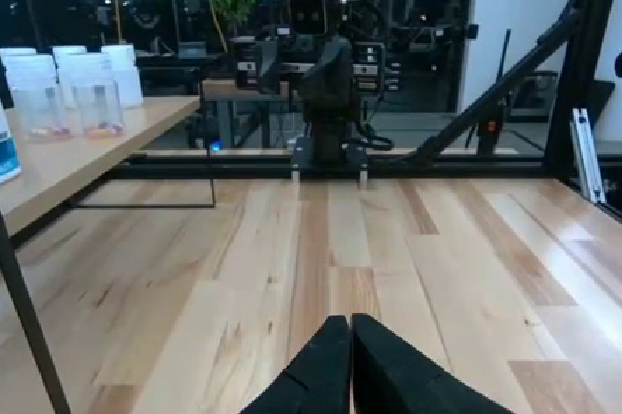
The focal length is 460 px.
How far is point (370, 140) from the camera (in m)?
0.753
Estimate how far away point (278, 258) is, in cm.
49.7
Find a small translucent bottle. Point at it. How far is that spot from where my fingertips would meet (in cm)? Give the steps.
Where the fingertips would meet: pixel (347, 336), depth ≈ 11.0 cm
Small translucent bottle: pixel (97, 100), depth ≈ 36.3 cm
Forward = object depth − fingertip depth = 36.3 − 11.0 = 25.3 cm
Right of the fingertips ≈ -17.8 cm
Down from the fingertips ≈ -14.6 cm
Distance = √(forward² + right² + down²) = √(25.3² + (-17.8)² + (-14.6)²) = 34.2 cm
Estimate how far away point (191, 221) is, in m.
0.589
